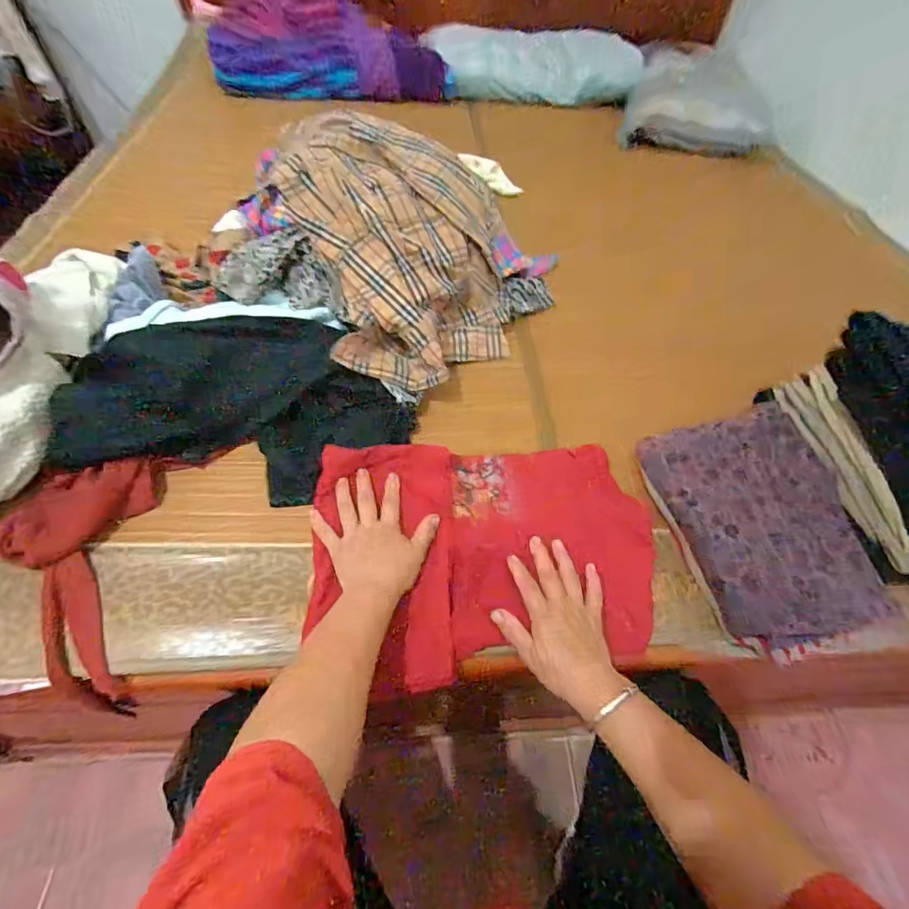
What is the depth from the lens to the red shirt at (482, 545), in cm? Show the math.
Edges: (312, 569), (653, 569)
Physical size parallel to the image plane ≈ 39.6 cm
Size in pixels = 653 − 312 = 341 px
Focal length ≈ 480 px
Depth = focal length × physical size ÷ size in pixels = 480 × 39.6 ÷ 341 = 55.7 cm
